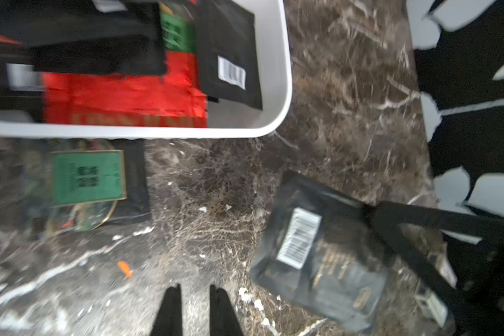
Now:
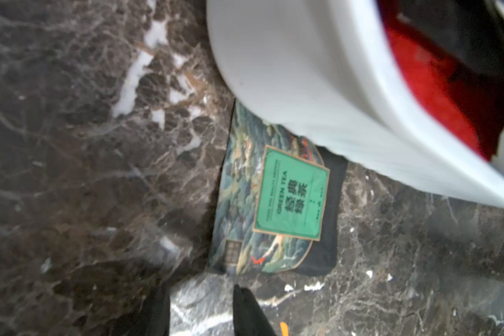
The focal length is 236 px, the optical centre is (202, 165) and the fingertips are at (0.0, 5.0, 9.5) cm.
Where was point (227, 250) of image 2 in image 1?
[35, 225]
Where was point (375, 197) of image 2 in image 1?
[187, 154]
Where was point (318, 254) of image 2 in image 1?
[126, 207]
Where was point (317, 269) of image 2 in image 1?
[130, 218]
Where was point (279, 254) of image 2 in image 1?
[83, 215]
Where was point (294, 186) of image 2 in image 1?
[83, 170]
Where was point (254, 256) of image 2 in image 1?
[59, 222]
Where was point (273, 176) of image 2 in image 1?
[61, 169]
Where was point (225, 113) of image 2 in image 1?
[14, 143]
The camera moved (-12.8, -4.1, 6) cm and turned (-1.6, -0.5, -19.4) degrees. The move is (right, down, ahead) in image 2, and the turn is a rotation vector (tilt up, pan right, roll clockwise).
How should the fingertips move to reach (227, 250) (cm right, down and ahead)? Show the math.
In image 1: (35, 225)
Lens distortion: small
Without the rotation = (35, 225) rotated by (1.6, 0.5, 19.4) degrees = (29, 160)
Disparity in x = 29 - 227 = -198 px
Pixels from centre = 29 - 202 = -173 px
Depth = (focal length * move right - pixels from centre * move ahead) / disparity = (236 * (-12.8) - (-173) * 6) / (-198) = (-3020.8 - (-1038)) / (-198) = -1982.8 / (-198) = 10.0 cm
Right of the camera: about 1.1 cm
Down from the camera: about 3.4 cm
From the fingertips = (right, down, depth) - fingertips = (1.1, 3.4, 10.0) - (0.0, 5.0, 9.5) = (1.1, -1.6, 0.5) cm
Would closing now pinch that exact spot? maybe
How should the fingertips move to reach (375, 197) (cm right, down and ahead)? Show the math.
In image 1: (187, 154)
Lens distortion: small
Without the rotation = (187, 154) rotated by (1.6, 0.5, 19.4) degrees = (195, 143)
Disparity in x = 195 - 375 = -180 px
Pixels from centre = 195 - 202 = -7 px
Depth = (focal length * move right - pixels from centre * move ahead) / disparity = (236 * (-12.8) - (-7) * 6) / (-180) = (-3020.8 - (-42)) / (-180) = -2978.8 / (-180) = 16.5 cm
Right of the camera: about 12.2 cm
Down from the camera: about 2.1 cm
From the fingertips = (right, down, depth) - fingertips = (12.2, 2.1, 16.5) - (0.0, 5.0, 9.5) = (12.2, -2.9, 7.0) cm
Would closing now pinch that exact spot? no
